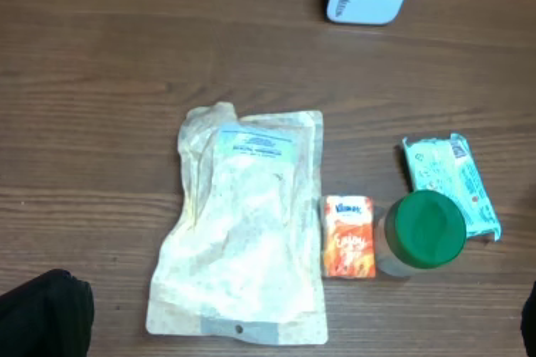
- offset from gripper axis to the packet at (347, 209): 4.2 centimetres right, then 18.6 centimetres down
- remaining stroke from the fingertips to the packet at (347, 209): 29.4 centimetres
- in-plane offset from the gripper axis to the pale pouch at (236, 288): 5.8 centimetres left, then 22.5 centimetres down
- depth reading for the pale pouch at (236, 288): 40.3 centimetres
